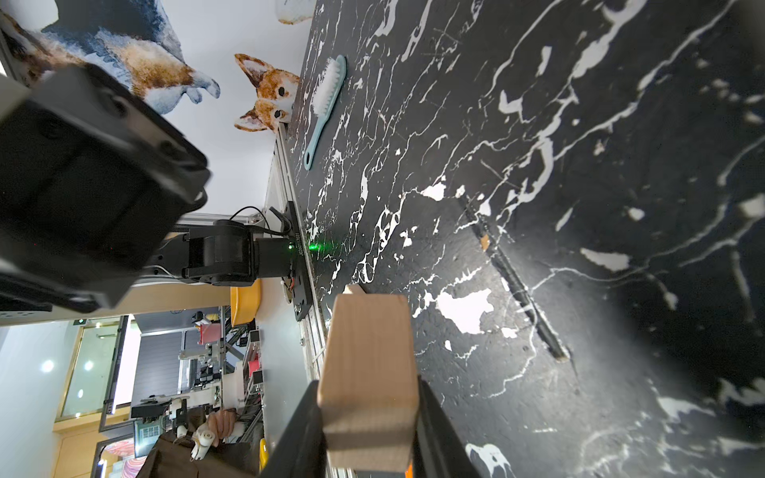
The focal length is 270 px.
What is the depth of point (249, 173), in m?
0.677
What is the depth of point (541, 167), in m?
0.124
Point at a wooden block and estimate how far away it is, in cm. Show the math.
Location: (367, 399)
Opposite edges: (321, 379), (417, 384)
Apparent size = √((417 − 321)² + (384 − 379)²) = 96 px
True size ≈ 2.8 cm
Depth = focal length × true size / apparent size = 270 × 2.8 / 96 = 7.9 cm
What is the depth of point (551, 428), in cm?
11.9
